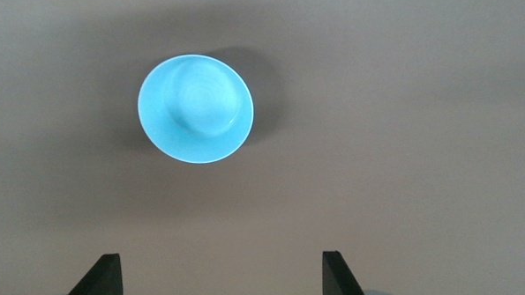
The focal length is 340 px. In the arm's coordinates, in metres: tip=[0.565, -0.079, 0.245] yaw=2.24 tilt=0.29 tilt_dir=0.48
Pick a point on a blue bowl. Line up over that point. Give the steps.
Blue bowl: at (196, 111)
Going straight down, the gripper lands at: (243, 107)
Gap right in the picture ≈ -0.056 m
Gap up in the picture ≈ -0.011 m
Picture right, in the arm's axes = (cos(yaw), sin(yaw)) = (cos(2.24), sin(2.24)) = (-0.620, 0.784)
Picture up, in the arm's axes = (-sin(yaw), cos(yaw)) = (-0.784, -0.620)
Move = gap right * picture right + gap up * picture up = -0.056 * (-0.620, 0.784) + (-0.011) * (-0.784, -0.620) = (0.043, -0.037) m
Target = tip + move = (0.565, -0.079) + (0.043, -0.037) = (0.608, -0.116) m
Length of the move = sqrt(0.043^2 + (-0.037)^2) = 0.057 m
Lined up before moving (within 0.02 m)? 0.057 >= 0.02, so no
